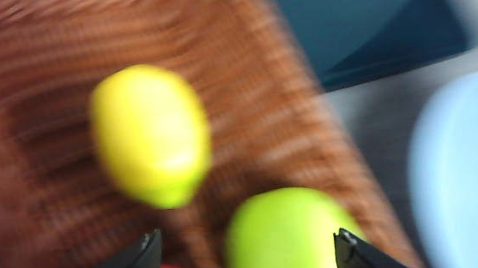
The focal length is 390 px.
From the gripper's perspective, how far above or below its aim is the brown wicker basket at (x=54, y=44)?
Up by 5.6 cm.
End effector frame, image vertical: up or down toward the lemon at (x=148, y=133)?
Up.
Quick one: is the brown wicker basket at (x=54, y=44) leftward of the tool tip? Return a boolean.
True
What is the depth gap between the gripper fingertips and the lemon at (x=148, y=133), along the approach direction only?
Approx. 7.2 cm.
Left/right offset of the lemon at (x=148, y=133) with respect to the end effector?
Left by 5.0 cm.
